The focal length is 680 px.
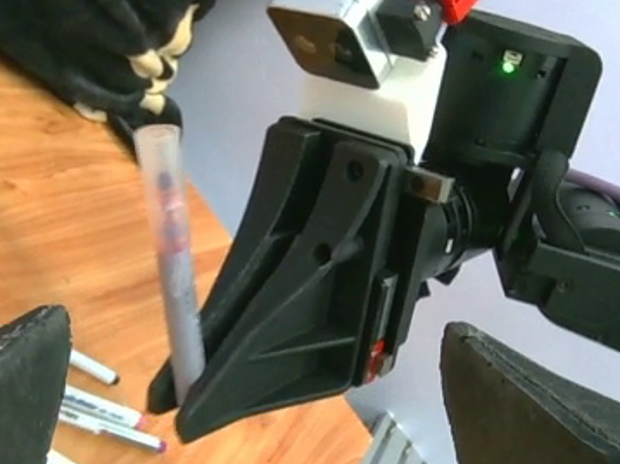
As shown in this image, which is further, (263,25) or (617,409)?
(263,25)

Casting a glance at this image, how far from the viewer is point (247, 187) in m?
0.784

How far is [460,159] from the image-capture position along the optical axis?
31.4cm

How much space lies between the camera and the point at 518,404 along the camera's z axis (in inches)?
4.21

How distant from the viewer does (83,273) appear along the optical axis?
513 mm

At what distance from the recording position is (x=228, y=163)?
2.580 feet

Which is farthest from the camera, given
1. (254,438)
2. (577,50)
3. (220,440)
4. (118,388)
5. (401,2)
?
(254,438)

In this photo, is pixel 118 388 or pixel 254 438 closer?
pixel 118 388

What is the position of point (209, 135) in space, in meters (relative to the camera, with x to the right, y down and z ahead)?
(-0.118, -0.113, 0.786)

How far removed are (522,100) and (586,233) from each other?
0.216 feet

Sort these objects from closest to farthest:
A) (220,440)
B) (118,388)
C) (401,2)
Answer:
(401,2)
(118,388)
(220,440)

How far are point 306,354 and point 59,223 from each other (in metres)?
0.328

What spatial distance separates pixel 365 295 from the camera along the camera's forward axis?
26.3 cm

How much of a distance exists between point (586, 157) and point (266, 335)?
1.761ft

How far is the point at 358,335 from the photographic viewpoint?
0.269 metres

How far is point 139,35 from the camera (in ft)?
2.001

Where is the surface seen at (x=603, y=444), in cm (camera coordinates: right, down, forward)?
(3.6, 2.6, 8.4)

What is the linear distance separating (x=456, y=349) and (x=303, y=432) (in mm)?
517

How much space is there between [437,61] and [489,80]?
50 mm

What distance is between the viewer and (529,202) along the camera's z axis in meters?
0.321

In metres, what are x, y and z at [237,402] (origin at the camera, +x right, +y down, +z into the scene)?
(-0.027, 0.063, 0.245)

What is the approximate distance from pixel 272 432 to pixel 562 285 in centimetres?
34.5

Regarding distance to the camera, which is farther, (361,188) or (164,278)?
(361,188)
